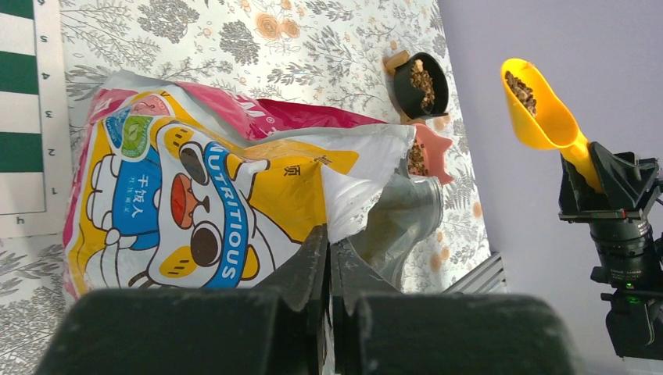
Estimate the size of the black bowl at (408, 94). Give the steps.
True span ≈ 12.1 cm
Edge pixels: (414, 55), (426, 118)
Span in pixels = sqrt((426 - 414)^2 + (118 - 55)^2) = 64 px
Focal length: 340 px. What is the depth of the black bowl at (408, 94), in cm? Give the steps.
Distance from the camera = focal length * true span / span in pixels = 340 * 12.1 / 64 = 64.3 cm
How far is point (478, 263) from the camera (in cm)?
79.7
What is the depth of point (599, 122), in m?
0.658
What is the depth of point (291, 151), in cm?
17.6
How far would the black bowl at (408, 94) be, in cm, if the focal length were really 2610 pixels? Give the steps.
Distance from the camera = focal length * true span / span in pixels = 2610 * 12.1 / 64 = 493.5 cm
